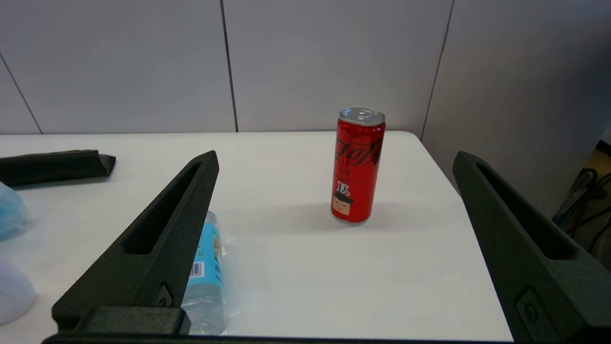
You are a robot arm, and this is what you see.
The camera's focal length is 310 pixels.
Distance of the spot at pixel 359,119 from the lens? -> ~355 mm
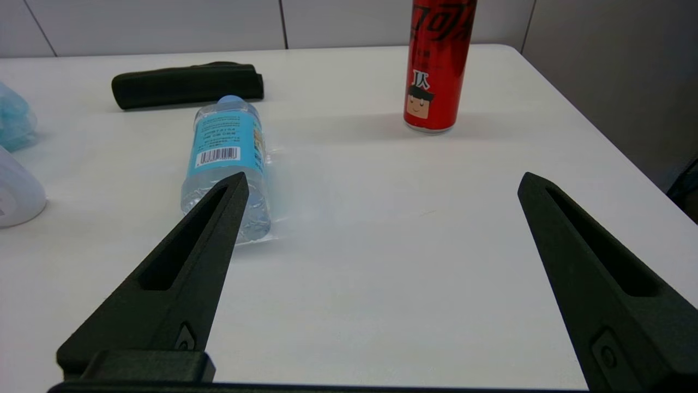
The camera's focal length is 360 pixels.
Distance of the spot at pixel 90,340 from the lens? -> ~66 mm
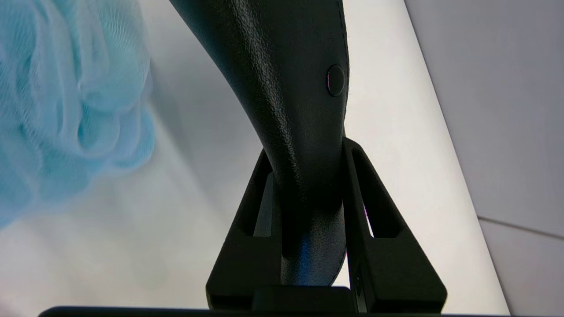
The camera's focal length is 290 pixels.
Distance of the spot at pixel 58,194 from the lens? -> ~252 mm
